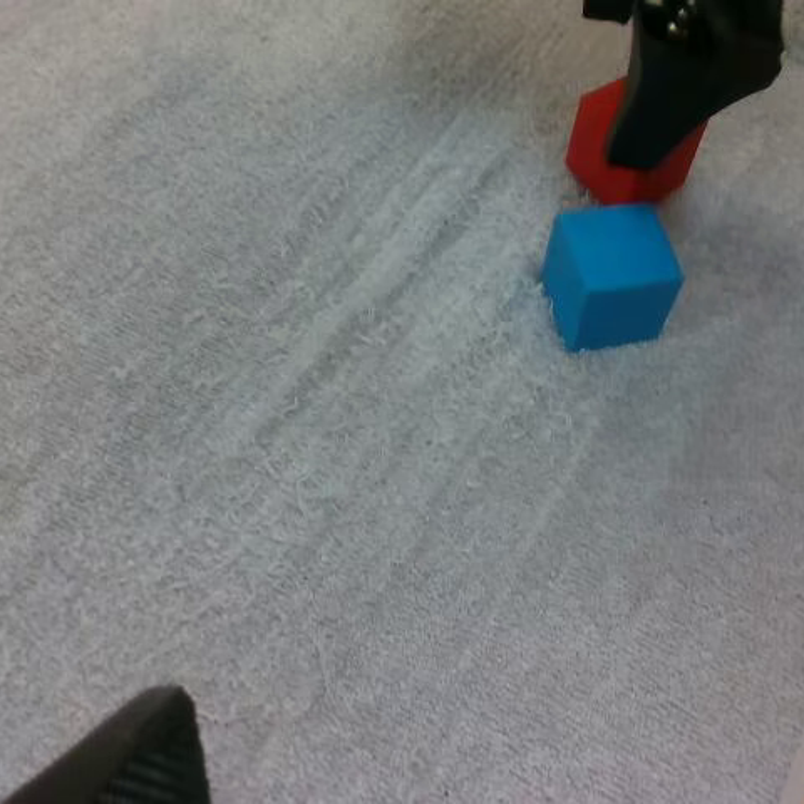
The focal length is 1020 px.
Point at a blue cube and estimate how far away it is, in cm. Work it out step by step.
Position in the image: (612, 275)
Edge pixels: (602, 206), (621, 345)
Apparent size = √((621 − 602)² + (345 − 206)²) = 140 px
Real size ≈ 5.4 cm
Depth = focal length × real size / apparent size = 1020 × 5.4 / 140 = 39.3 cm
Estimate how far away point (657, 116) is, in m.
0.366
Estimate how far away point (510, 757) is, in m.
0.315
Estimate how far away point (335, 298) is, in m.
0.405
